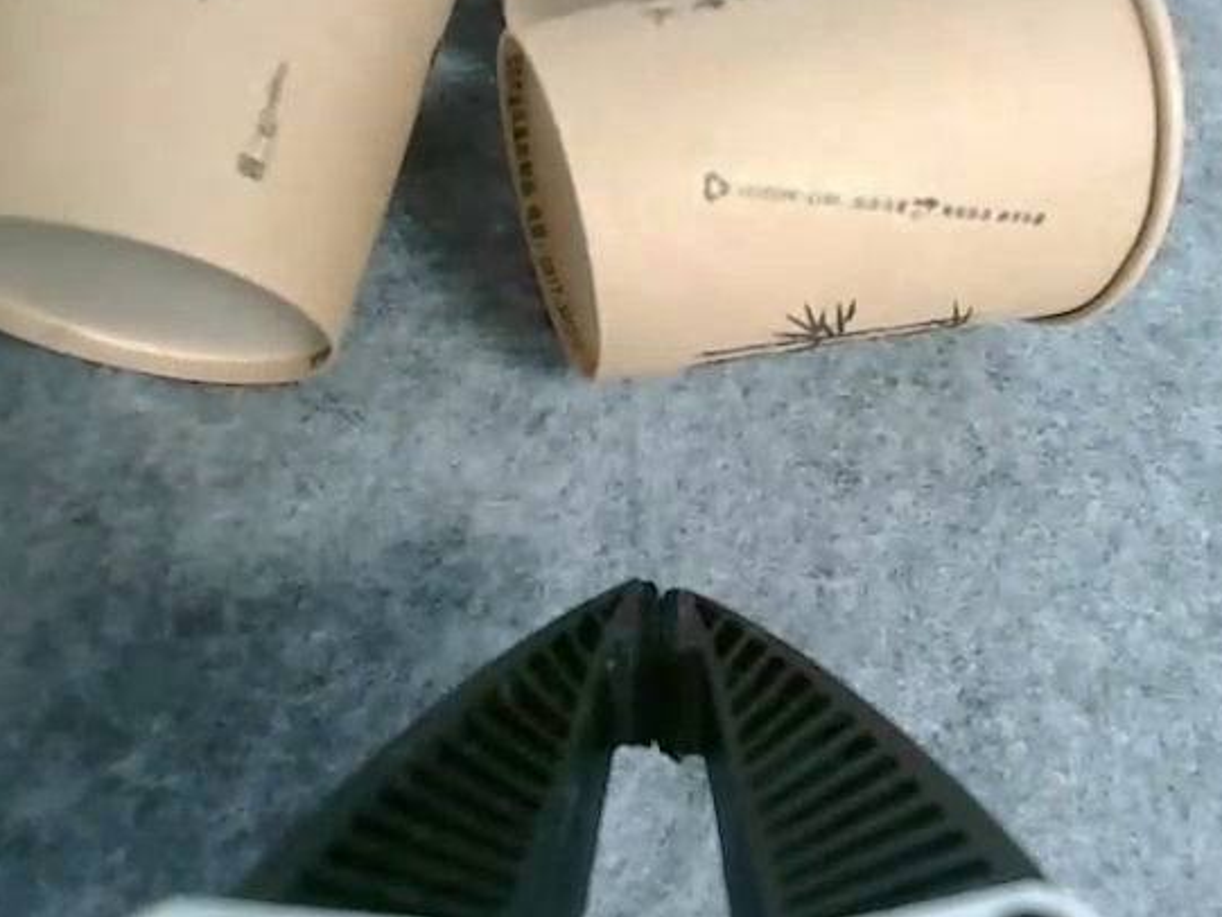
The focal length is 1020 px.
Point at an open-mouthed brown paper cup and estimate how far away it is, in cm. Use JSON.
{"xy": [911, 132], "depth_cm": 14.1}
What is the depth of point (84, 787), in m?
0.142
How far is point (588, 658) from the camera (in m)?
0.112
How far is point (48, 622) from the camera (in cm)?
14.9
